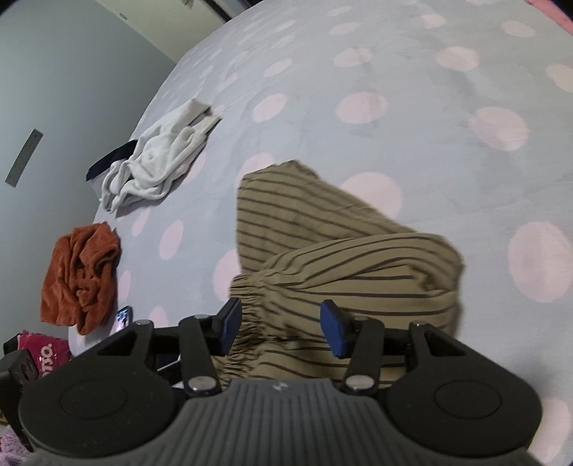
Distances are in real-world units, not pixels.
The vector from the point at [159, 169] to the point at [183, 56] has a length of 1292 mm.
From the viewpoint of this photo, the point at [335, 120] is 332 mm away.
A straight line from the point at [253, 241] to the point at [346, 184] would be 118 mm long.
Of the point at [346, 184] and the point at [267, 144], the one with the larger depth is the point at [267, 144].
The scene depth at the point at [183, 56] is 1258 mm.
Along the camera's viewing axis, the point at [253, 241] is 268 mm out.
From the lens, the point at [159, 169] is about 487 mm away.
